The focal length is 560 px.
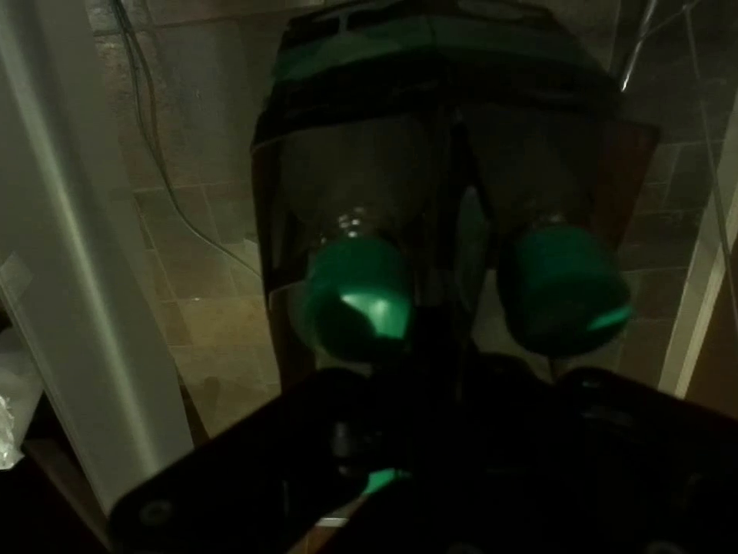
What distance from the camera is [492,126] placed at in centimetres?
16.1

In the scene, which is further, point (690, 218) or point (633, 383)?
point (690, 218)

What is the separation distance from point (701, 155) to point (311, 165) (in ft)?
3.774

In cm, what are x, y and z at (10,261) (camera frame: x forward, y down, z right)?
(33.4, -0.9, -22.1)

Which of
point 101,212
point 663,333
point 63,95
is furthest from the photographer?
point 663,333

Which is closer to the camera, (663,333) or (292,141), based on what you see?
(292,141)

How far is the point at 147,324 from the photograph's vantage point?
0.385m

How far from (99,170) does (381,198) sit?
0.220m

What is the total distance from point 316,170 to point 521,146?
0.059 m

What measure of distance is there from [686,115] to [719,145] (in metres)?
0.097

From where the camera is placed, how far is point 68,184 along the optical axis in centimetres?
31.5

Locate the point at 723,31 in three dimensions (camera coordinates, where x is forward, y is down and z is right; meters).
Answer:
(0.959, -0.398, 0.572)

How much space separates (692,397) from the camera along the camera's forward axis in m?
1.381

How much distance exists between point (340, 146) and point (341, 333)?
0.058 metres

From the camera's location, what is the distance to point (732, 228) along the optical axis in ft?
3.688

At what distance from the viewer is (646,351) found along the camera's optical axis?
1445 millimetres

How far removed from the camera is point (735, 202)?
1.104 metres

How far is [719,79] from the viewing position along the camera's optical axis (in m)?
1.010

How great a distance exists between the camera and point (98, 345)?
39.1cm

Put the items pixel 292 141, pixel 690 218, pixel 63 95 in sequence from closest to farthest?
pixel 292 141
pixel 63 95
pixel 690 218

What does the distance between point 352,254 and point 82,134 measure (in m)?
0.230

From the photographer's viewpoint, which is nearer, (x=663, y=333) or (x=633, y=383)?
(x=633, y=383)

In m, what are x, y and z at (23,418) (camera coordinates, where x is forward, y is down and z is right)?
(1.289, 0.338, -0.823)
